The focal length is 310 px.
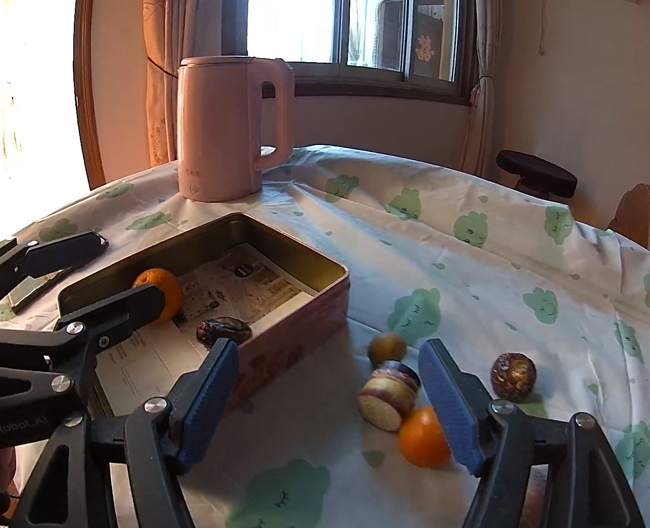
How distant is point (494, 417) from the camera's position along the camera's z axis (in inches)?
2.67

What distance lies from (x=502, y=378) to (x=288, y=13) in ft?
4.865

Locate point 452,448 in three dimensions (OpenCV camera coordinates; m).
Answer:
(0.038, 0.056, 0.077)

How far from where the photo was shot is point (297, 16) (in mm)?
1065

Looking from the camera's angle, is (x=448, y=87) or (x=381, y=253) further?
(x=448, y=87)

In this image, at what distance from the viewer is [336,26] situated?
116.9 centimetres

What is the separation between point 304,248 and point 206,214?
0.207 m

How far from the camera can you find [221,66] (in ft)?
1.085

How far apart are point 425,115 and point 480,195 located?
5.329ft

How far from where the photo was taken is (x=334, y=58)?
1.262 m

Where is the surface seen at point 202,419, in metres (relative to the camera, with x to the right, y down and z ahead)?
(-0.036, 0.045, 0.077)

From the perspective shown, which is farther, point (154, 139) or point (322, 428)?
point (154, 139)

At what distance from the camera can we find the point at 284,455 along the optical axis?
0.152 meters

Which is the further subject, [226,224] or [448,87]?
[448,87]

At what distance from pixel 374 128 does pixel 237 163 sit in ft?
4.243

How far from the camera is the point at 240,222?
30.4 centimetres

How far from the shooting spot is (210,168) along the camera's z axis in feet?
1.338

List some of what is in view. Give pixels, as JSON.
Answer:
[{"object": "tin", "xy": [324, 277]}]
